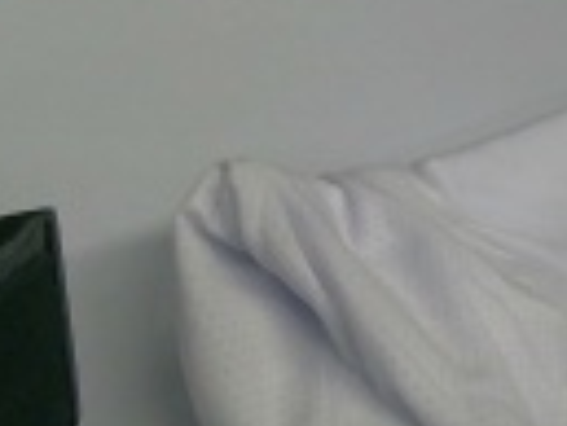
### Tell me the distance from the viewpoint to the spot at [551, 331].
~202 mm

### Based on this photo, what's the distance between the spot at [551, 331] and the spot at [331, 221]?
~55 mm

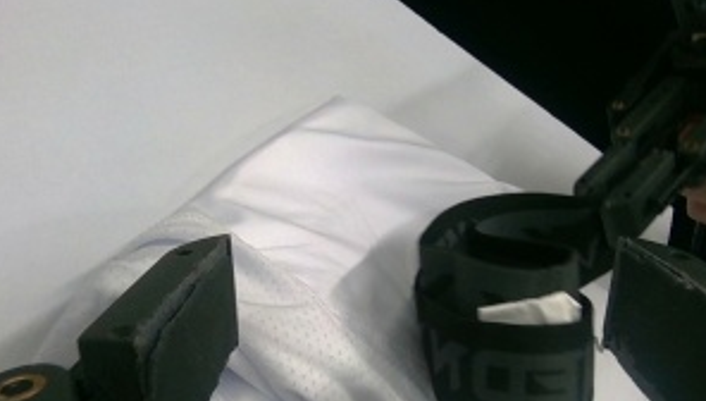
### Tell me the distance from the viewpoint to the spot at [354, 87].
~318 mm

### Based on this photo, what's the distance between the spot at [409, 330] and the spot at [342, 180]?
~83 mm

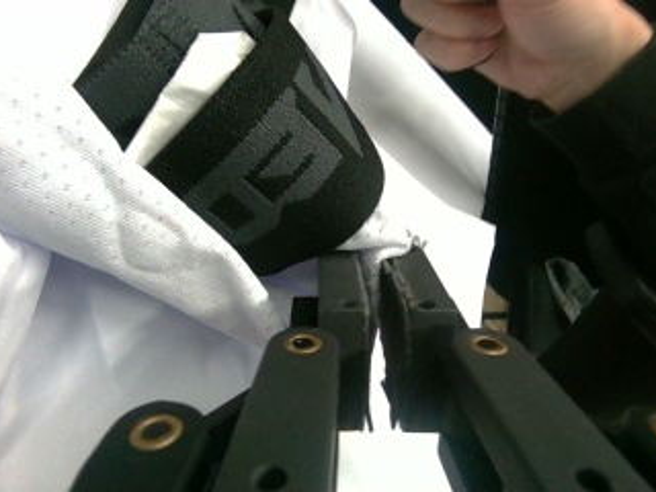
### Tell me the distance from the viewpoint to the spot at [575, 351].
~339 mm

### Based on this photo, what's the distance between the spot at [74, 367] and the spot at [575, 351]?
~348 mm

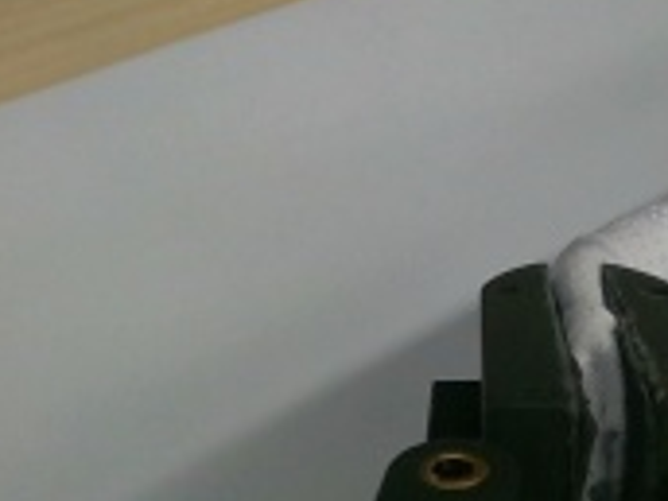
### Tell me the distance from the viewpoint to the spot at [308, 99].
~260 mm

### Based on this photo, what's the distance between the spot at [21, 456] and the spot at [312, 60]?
~144 mm

